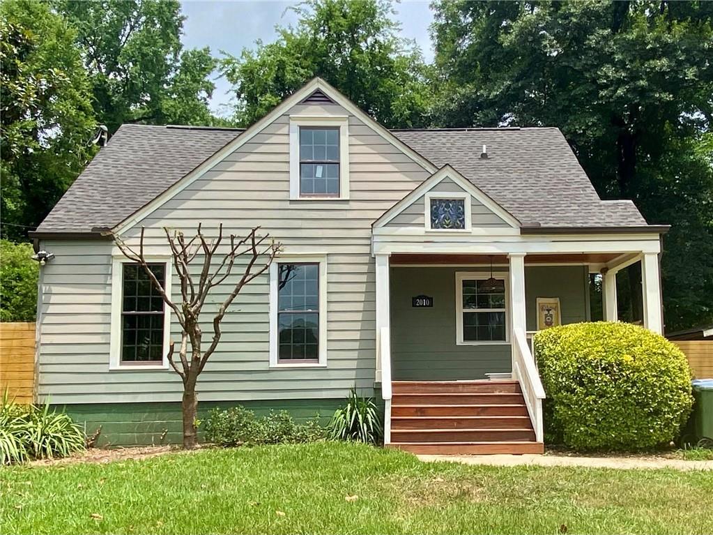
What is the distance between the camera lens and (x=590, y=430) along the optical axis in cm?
866

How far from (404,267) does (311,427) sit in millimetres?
3712

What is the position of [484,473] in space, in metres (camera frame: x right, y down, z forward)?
(1.36, 2.19, 6.95)

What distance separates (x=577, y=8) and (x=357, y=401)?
17243mm

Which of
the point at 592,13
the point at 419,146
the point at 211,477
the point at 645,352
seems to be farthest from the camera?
the point at 592,13

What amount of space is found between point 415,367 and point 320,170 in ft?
13.1

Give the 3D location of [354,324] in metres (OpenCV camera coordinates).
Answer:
(-0.03, 0.92, 10.49)

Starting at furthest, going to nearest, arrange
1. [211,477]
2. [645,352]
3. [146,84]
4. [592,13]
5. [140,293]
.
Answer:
[146,84] > [592,13] > [140,293] > [645,352] > [211,477]

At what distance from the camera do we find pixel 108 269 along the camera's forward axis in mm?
10383

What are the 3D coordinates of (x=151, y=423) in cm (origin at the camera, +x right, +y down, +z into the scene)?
(-317, 240, 1009)

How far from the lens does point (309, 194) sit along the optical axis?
1091 cm

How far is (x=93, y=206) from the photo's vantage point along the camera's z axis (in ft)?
36.6

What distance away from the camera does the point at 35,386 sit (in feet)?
32.7

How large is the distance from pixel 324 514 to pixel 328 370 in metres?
5.12

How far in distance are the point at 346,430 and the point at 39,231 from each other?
5659mm

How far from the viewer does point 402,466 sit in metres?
7.23

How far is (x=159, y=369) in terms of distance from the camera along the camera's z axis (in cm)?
1020

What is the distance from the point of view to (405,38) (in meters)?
31.0

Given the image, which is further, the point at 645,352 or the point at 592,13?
the point at 592,13

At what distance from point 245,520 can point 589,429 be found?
5.33m

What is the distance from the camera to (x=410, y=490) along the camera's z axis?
617cm

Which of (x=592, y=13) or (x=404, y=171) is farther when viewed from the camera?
(x=592, y=13)

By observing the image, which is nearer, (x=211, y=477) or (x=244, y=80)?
(x=211, y=477)
